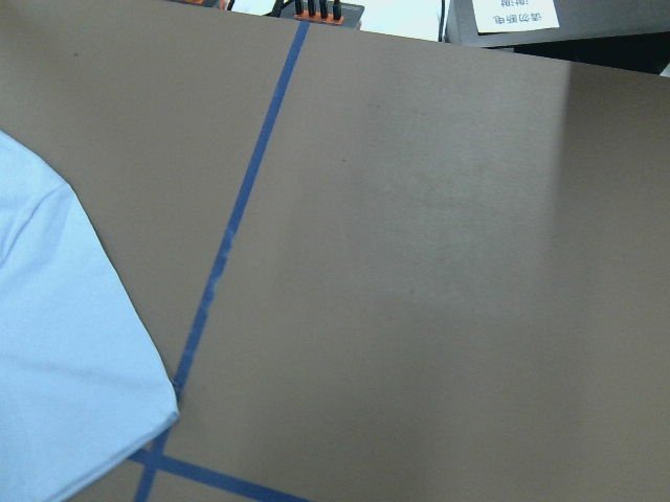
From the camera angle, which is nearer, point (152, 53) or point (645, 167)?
point (645, 167)

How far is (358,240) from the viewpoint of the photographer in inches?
15.35

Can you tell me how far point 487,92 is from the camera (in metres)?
0.423

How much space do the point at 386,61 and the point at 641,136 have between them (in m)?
0.224

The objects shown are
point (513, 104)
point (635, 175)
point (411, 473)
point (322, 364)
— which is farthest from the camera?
point (513, 104)

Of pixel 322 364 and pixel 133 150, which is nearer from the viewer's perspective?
pixel 322 364

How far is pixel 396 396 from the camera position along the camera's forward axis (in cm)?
34.9

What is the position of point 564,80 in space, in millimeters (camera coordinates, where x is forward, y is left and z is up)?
(420, -199, 148)

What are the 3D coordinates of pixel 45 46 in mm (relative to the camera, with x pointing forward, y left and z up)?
(484, 292, 204)

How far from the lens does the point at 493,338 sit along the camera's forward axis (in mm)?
357

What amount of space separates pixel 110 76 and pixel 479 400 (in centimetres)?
43.7

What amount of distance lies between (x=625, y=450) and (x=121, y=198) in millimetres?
433

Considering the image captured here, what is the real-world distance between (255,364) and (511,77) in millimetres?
326

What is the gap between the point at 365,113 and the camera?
0.427 m

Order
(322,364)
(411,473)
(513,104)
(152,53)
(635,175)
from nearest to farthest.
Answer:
(411,473), (322,364), (635,175), (513,104), (152,53)

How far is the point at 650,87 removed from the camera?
0.410m

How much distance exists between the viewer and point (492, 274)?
0.372m

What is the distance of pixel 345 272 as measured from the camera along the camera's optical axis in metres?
0.382

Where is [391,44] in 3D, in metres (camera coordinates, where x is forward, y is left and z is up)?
(0.448, -0.051, 0.190)

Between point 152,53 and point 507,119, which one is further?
point 152,53

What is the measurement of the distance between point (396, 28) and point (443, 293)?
14.43 inches

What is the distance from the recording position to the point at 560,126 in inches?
16.01

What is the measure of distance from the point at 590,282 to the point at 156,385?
1.103ft
